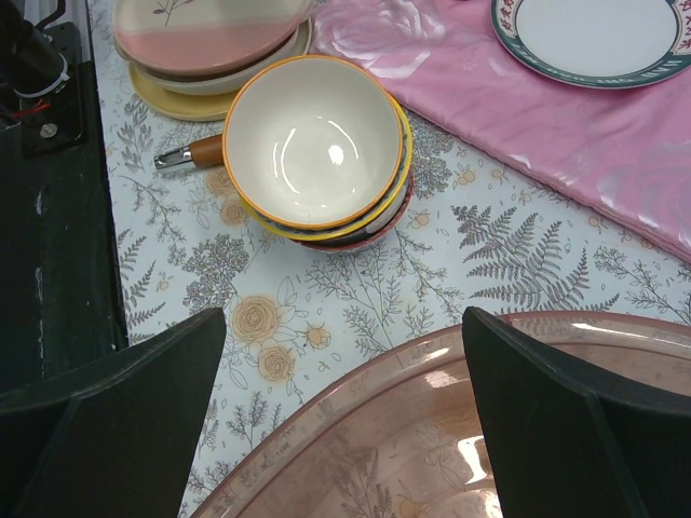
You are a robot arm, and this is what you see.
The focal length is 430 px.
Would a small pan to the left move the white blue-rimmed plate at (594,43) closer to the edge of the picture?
yes

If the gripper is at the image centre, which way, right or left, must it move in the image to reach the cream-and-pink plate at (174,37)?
left

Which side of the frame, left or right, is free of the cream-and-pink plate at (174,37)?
right

